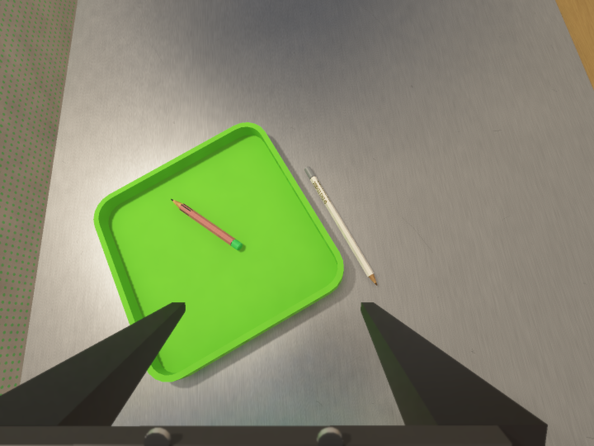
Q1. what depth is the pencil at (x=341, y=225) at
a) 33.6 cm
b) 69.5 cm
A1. a

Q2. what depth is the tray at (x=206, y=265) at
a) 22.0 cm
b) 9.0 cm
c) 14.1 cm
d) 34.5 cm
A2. d

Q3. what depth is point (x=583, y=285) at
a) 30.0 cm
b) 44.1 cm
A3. a

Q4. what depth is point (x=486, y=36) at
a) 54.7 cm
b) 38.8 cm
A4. b

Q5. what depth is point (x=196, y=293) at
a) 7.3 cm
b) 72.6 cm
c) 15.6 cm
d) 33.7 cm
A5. d

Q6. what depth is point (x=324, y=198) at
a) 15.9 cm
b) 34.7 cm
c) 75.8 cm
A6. b

